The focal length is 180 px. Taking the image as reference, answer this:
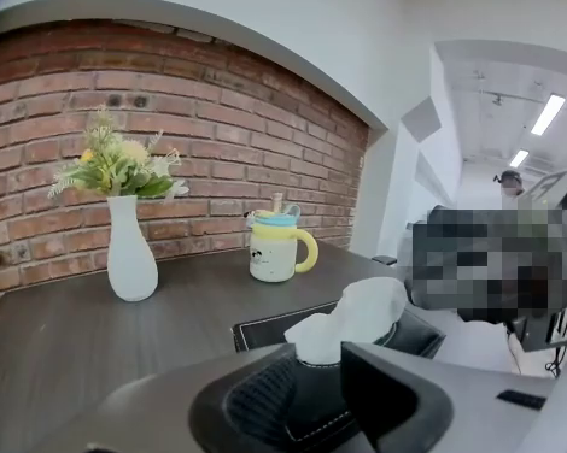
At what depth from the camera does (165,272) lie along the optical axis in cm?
44.9

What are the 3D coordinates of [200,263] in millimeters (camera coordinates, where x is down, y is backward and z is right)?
(103, -528, -249)

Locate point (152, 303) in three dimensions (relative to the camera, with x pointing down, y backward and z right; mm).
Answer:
(142, -320, -272)

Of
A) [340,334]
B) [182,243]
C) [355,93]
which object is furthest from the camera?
[355,93]

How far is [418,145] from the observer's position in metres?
1.06

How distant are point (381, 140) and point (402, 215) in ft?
1.74

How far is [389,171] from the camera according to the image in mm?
915

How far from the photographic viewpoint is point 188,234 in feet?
1.84

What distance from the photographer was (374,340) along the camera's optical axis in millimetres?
136

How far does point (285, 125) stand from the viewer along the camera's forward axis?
2.239 ft

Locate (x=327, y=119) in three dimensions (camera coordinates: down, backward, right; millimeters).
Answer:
(-506, -794, 187)

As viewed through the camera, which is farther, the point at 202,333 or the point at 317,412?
the point at 202,333

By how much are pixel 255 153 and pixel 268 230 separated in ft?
1.15

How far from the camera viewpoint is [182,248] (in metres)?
0.56

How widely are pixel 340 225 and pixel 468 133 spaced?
4303 millimetres

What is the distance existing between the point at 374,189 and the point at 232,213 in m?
0.80

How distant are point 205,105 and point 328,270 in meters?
0.63

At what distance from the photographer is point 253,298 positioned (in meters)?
0.37

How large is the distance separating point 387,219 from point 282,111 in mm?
810

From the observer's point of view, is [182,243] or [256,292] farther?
[182,243]

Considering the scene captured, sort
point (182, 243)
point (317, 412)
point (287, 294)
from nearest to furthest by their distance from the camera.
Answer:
point (317, 412)
point (287, 294)
point (182, 243)

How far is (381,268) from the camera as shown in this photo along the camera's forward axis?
23.09 inches

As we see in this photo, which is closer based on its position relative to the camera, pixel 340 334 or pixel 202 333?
pixel 340 334
